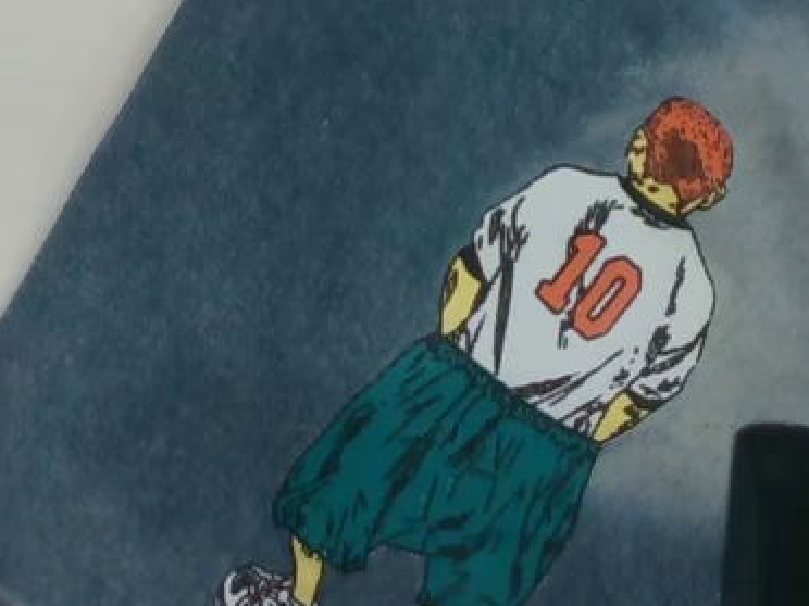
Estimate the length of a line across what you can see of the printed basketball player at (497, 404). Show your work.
Physical span ≈ 5.1 cm
Edge pixels: (417, 343), (588, 473)
Span in the image = √((588 - 417)² + (473 - 343)²) = 215 px
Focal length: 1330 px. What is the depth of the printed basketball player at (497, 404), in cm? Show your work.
Distance = focal length · physical span / span in the image = 1330 · 5.1 / 215 = 31.5 cm
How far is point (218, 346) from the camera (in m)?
0.31
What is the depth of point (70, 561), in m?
0.30
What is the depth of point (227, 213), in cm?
31.2
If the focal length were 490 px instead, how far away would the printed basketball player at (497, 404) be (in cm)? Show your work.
Distance = focal length · physical span / span in the image = 490 · 5.1 / 215 = 11.6 cm
